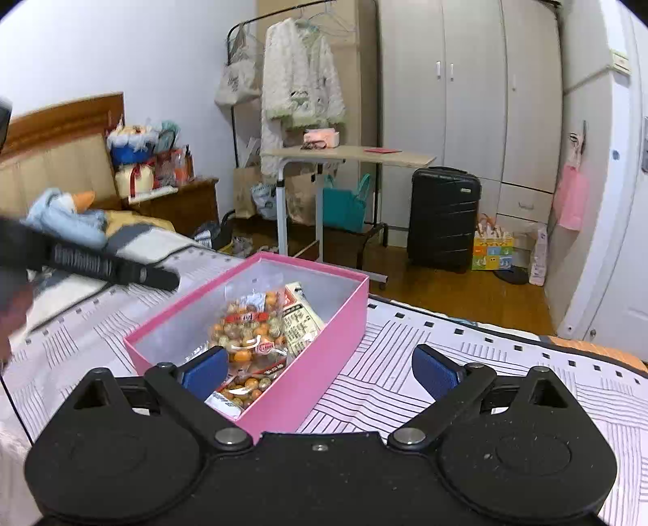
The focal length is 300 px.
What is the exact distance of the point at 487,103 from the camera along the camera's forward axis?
1.215m

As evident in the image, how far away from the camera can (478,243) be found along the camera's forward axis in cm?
149.9

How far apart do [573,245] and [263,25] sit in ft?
7.182

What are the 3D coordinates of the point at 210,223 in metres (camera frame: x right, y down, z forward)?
(-0.515, -0.274, 1.329)

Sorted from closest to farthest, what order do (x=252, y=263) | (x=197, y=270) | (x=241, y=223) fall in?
(x=252, y=263) → (x=197, y=270) → (x=241, y=223)

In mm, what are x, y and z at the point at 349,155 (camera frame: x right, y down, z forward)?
(91, -400, 898)

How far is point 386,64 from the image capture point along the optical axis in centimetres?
130.1

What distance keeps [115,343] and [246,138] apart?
1739 mm

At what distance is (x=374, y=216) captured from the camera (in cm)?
157.2

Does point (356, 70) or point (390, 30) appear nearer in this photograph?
point (390, 30)

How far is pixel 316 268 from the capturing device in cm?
47.1

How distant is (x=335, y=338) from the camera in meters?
0.365

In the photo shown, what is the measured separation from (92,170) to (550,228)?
92.42 inches

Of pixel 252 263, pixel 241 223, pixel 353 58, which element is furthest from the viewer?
pixel 241 223

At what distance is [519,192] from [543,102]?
561 millimetres

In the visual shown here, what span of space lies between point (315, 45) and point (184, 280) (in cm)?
147.0

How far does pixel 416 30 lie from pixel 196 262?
62.93 inches

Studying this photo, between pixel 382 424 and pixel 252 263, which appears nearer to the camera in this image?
pixel 382 424

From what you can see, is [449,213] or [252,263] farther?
[449,213]

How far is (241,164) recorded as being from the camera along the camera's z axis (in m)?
1.878

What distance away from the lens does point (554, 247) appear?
4.138 feet

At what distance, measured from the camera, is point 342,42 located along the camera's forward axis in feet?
4.474

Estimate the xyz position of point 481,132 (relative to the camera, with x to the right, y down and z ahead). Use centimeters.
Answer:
(86.5, -80.6, 130.9)
